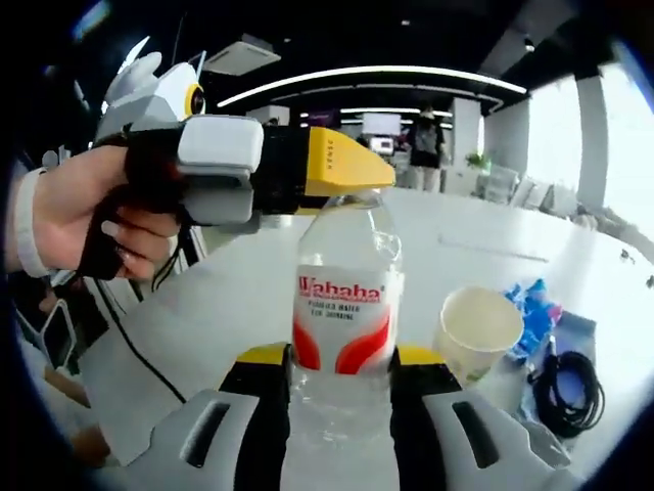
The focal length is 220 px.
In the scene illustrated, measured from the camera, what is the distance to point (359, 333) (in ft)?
0.281

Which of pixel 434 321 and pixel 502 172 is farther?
pixel 502 172

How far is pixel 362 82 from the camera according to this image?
362.1cm

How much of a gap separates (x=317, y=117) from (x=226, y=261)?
3.306m

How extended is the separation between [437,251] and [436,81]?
16.143 feet

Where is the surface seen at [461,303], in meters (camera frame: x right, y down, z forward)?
(0.100, 0.043, 0.150)

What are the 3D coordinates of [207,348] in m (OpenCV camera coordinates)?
(-0.143, 0.109, 0.191)

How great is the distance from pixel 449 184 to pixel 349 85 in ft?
10.502

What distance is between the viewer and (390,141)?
300.5 centimetres

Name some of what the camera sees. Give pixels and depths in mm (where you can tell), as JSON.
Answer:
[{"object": "coiled black cable", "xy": [568, 389]}, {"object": "bench", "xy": [235, 297], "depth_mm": 277}, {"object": "water bottle", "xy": [347, 307]}, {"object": "paper cup", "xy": [477, 329], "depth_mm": 152}]

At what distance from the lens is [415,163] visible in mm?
2418

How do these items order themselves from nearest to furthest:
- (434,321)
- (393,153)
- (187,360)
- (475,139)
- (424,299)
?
1. (187,360)
2. (434,321)
3. (424,299)
4. (393,153)
5. (475,139)

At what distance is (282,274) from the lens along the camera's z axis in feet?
1.082

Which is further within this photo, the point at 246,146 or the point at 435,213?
the point at 435,213

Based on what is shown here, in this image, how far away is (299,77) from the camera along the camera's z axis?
3188 mm

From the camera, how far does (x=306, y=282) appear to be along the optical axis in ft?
0.298

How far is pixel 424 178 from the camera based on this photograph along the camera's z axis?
2.485 meters

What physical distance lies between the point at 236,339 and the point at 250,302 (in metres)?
0.067
